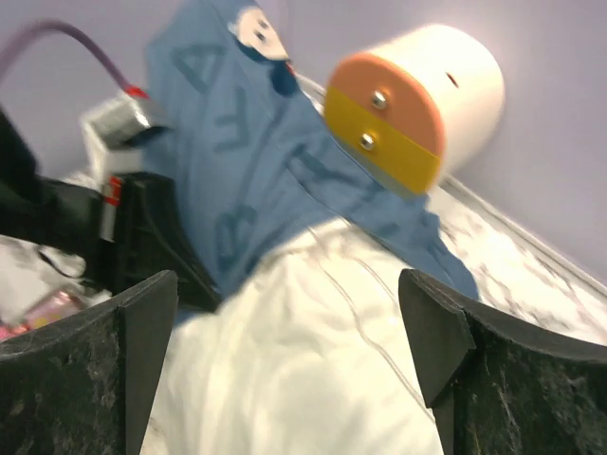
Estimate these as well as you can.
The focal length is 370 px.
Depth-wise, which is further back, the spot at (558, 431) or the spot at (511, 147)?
the spot at (511, 147)

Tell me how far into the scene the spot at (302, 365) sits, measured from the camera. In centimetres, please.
around 28.4 cm

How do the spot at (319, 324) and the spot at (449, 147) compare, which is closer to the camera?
the spot at (319, 324)

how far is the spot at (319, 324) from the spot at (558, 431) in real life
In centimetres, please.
around 23.2 cm

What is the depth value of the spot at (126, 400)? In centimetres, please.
around 10.3 cm

